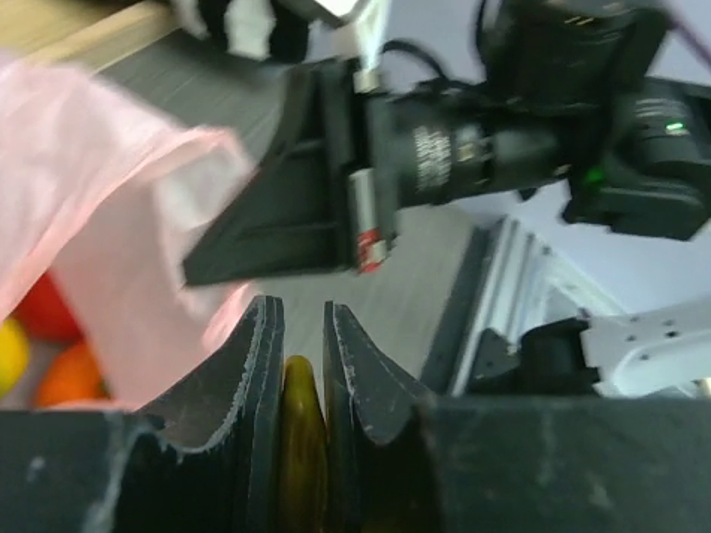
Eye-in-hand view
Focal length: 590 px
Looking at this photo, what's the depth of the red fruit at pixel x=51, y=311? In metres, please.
0.380 metres.
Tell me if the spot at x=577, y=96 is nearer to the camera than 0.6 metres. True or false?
True.
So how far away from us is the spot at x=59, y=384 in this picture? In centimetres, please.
37.4 centimetres.
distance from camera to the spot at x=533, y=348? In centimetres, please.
54.2 centimetres.
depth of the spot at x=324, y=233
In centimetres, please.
28.9 centimetres.
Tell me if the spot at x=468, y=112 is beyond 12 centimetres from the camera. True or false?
True.
